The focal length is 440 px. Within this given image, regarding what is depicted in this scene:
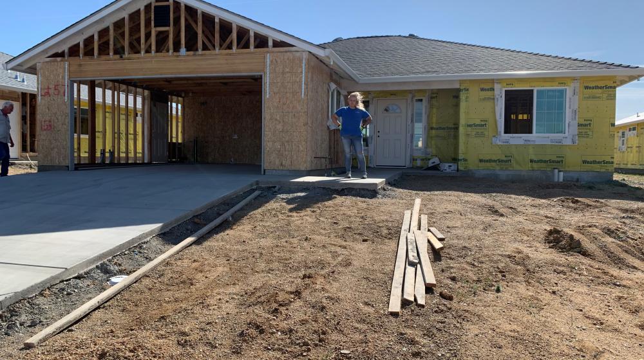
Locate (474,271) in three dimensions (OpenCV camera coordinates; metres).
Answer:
(1.52, 0.92, 4.43)

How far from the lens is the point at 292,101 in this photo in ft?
32.0

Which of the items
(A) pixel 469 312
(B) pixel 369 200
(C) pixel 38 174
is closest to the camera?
(A) pixel 469 312

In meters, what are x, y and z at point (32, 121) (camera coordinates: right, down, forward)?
(-12.09, -2.46, 18.55)

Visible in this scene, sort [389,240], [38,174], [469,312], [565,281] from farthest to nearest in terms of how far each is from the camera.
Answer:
[38,174] > [389,240] > [565,281] > [469,312]

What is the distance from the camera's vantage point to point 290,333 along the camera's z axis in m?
3.14

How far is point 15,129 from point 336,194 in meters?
16.0

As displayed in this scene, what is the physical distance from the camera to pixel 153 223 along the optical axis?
18.0ft

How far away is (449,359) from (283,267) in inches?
81.8

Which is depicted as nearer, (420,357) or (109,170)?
(420,357)

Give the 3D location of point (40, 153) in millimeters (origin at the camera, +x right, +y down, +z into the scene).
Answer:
(-7212, -668, 11367)

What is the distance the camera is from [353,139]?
28.5 ft

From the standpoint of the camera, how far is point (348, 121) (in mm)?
8602

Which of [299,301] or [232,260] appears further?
[232,260]

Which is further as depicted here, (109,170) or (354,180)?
(109,170)

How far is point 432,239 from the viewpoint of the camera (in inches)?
208

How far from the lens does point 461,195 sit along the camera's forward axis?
8797mm

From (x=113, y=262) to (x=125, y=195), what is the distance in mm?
3034

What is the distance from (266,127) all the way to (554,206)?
599 centimetres

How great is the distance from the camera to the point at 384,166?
1484 cm

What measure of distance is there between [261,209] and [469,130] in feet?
27.2

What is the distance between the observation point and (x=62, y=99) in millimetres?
11242

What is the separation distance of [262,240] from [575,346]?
346 cm
